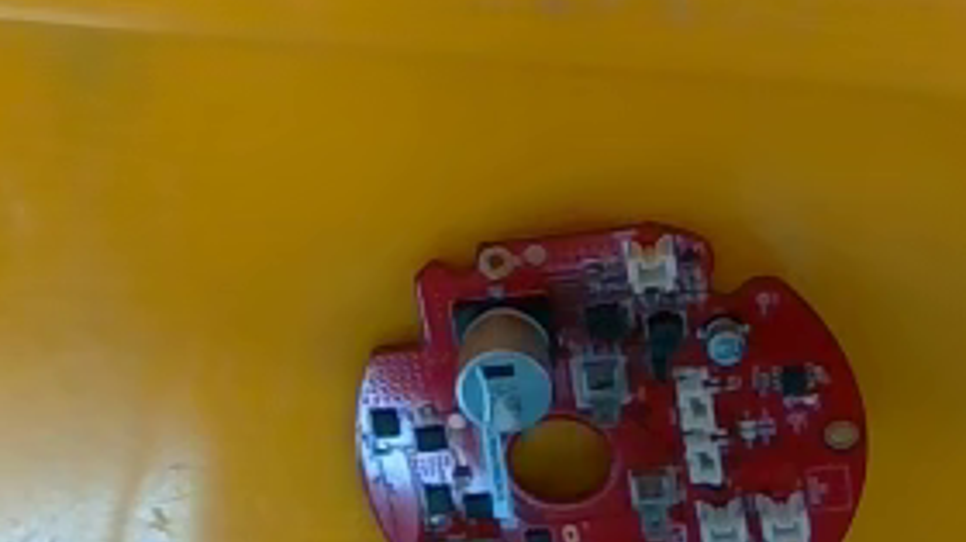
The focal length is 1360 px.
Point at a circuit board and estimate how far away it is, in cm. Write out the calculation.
Position in the image: (608, 447)
Opposite edges: (360, 443), (864, 443)
Span in pixels = 864 - 360 = 504 px
True span ≈ 9.1 cm
Depth = focal length * true span / span in pixels = 1360 * 9.1 / 504 = 24.6 cm
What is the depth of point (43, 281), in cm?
24.1
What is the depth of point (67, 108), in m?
0.230
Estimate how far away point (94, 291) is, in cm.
24.2
